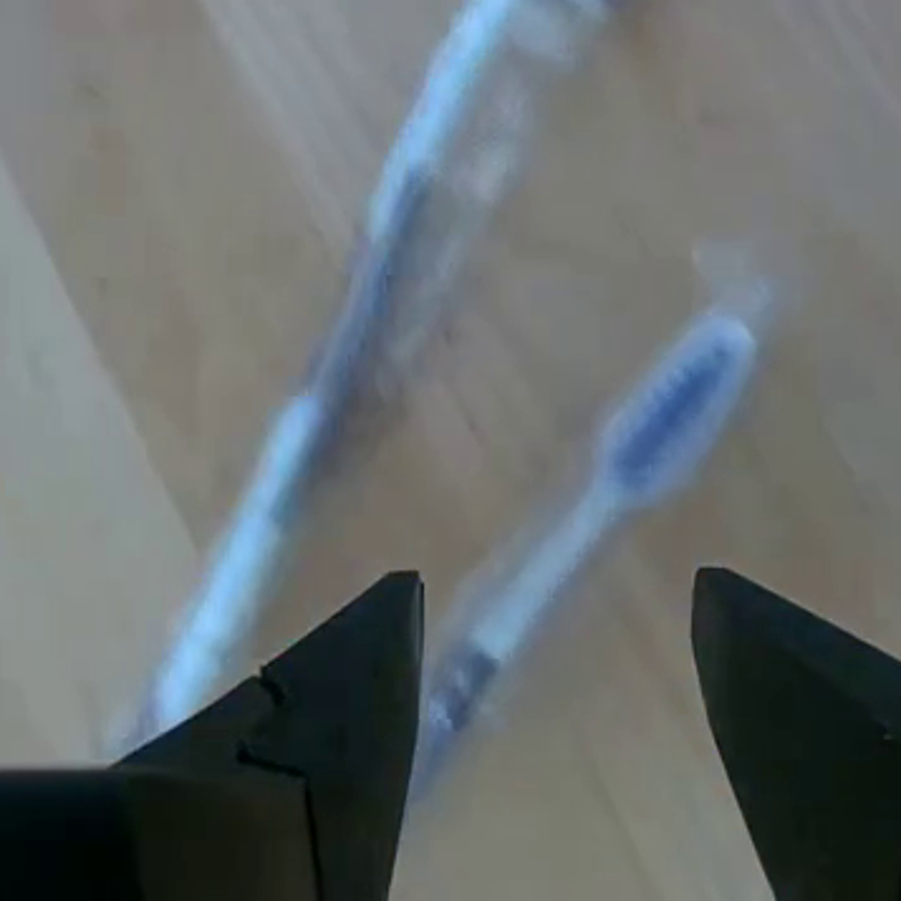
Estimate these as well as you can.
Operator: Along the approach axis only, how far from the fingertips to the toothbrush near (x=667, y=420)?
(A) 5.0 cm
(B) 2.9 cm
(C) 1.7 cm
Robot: (B)
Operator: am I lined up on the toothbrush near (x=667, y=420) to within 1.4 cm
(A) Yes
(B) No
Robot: (B)
